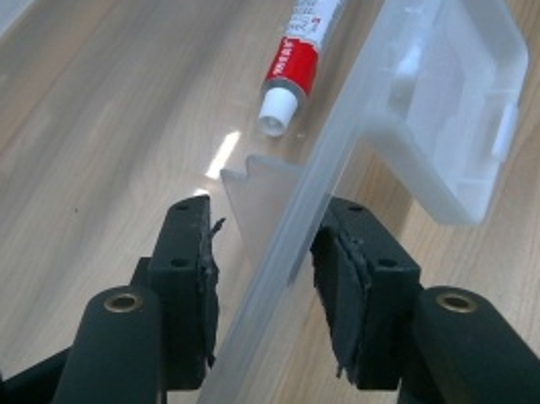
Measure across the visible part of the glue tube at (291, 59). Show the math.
Real size ≈ 1.8 cm
Opposite edges: (276, 53), (314, 68)
Apparent size = √((314 - 276)² + (68 - 53)²) = 41 px
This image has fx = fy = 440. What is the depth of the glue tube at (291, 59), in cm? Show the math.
Distance = focal length · real size / apparent size = 440 · 1.8 / 41 = 19.3 cm
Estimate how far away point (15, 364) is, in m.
0.180
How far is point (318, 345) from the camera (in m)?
0.165
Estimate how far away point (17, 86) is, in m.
0.248
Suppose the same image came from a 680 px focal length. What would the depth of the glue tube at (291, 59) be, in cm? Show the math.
Distance = focal length · real size / apparent size = 680 · 1.8 / 41 = 29.9 cm
